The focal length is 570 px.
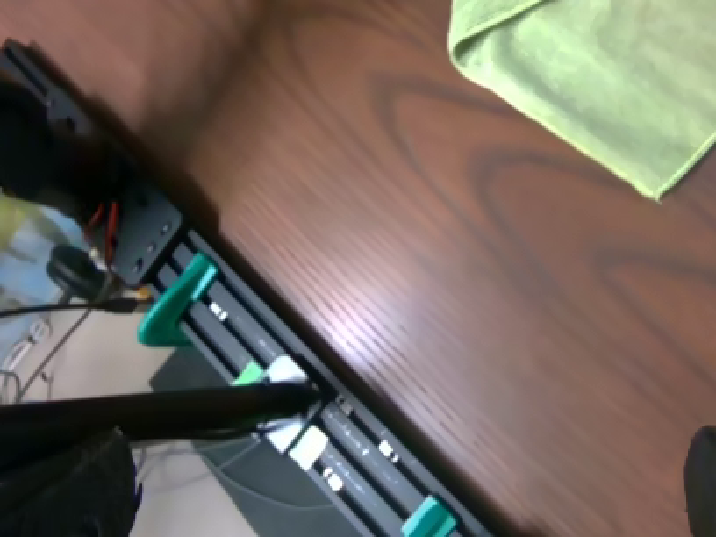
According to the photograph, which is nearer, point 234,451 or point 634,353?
point 634,353

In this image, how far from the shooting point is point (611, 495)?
31.2cm

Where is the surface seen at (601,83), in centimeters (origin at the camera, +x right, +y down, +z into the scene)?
(15.3, -11.6, 34.5)

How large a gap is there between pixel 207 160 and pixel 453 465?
0.298 meters

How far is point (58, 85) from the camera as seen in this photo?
0.552 meters

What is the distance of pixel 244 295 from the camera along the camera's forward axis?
0.410 meters

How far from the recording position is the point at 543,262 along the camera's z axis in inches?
13.63

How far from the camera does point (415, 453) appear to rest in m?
0.352

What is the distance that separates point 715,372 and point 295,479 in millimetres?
270

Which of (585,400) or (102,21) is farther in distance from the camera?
(102,21)

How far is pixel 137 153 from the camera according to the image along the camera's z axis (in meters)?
0.498

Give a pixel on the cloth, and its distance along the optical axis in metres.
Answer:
(671, 57), 0.330 metres

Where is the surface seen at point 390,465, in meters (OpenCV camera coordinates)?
(0.021, 0.122, 0.352)

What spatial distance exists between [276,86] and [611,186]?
26.2 centimetres

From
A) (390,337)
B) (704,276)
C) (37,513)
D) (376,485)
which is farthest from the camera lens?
(390,337)

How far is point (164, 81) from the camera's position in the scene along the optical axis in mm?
499

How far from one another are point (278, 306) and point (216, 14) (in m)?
0.257

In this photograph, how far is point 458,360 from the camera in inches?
14.15
